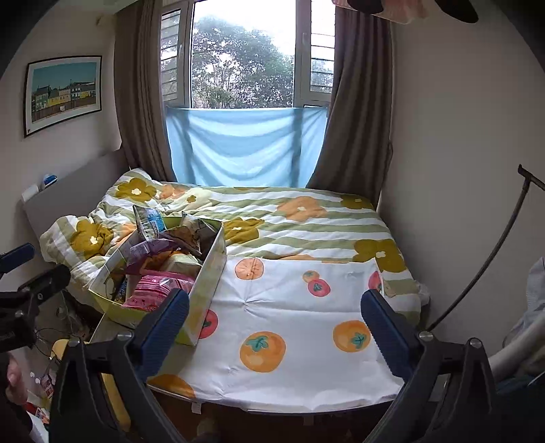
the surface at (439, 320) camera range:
22in
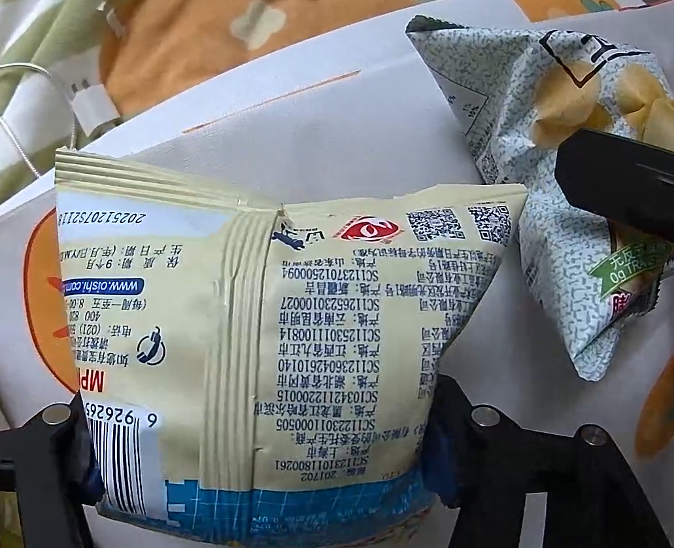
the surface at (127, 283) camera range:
3in
